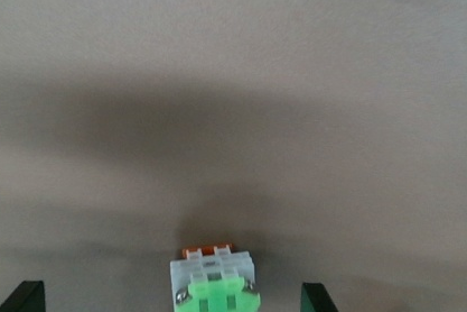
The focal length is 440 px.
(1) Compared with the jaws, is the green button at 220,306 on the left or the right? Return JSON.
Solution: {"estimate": "right"}
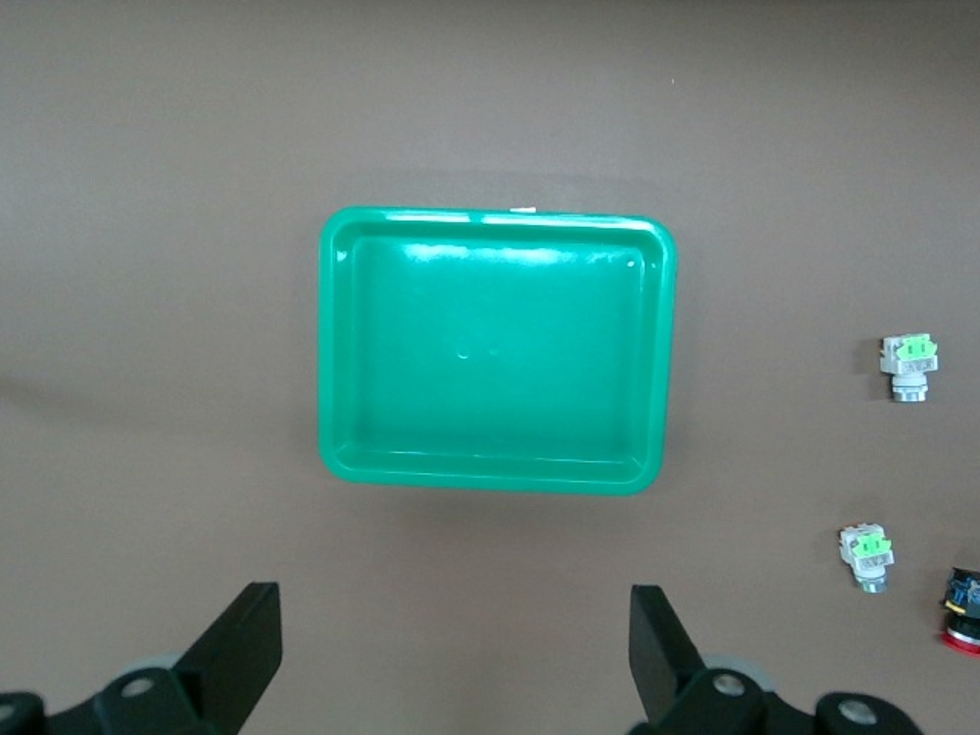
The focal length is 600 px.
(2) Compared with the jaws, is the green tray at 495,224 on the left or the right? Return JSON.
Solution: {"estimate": "right"}
